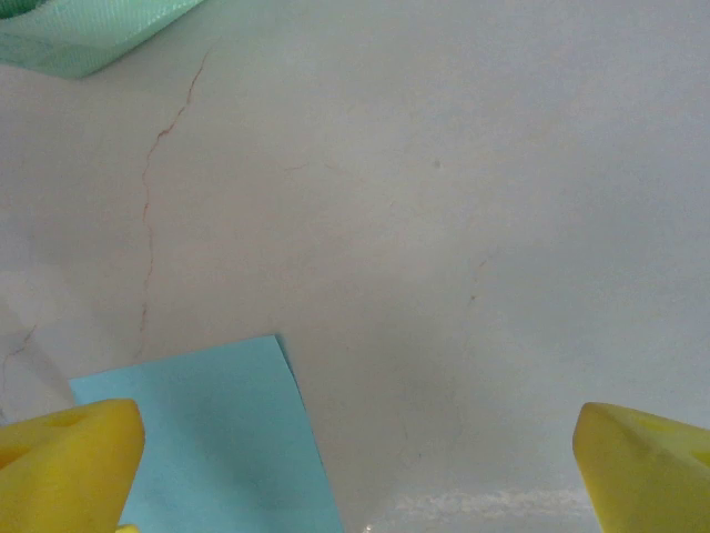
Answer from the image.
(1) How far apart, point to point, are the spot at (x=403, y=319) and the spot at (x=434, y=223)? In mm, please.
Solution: Around 38 millimeters.
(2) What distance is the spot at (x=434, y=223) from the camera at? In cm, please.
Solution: About 15.2 centimeters.
